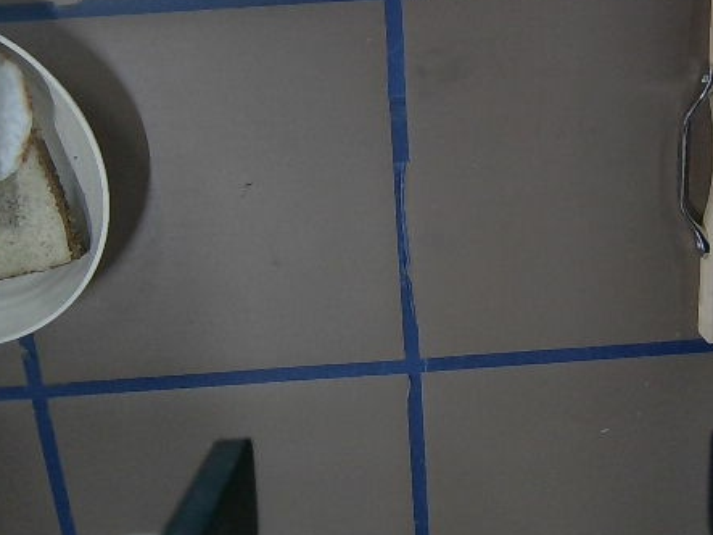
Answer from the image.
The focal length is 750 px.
(1) What distance is the plate at (78, 263) from the robot's fingertips (mm)? Return JSON.
Solution: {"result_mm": 358}
